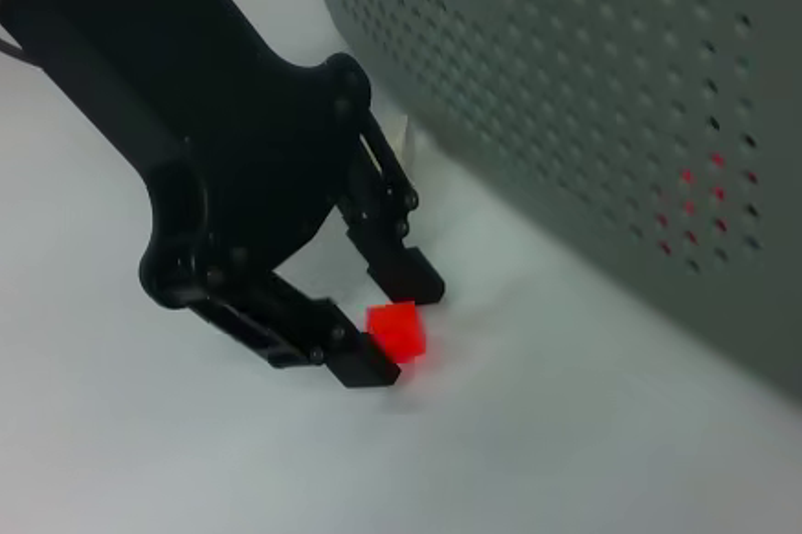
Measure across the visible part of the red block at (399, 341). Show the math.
Real size ≈ 2.0 cm
Edges: (387, 305), (407, 364)
Apparent size = √((407 − 387)² + (364 − 305)²) = 62 px
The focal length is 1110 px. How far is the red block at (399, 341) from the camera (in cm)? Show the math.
Distance from the camera = focal length × real size / apparent size = 1110 × 2.0 / 62 = 35.8 cm
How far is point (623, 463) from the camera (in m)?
0.303
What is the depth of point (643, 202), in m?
0.294
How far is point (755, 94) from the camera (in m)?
0.231
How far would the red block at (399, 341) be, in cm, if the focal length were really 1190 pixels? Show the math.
Distance from the camera = focal length × real size / apparent size = 1190 × 2.0 / 62 = 38.4 cm
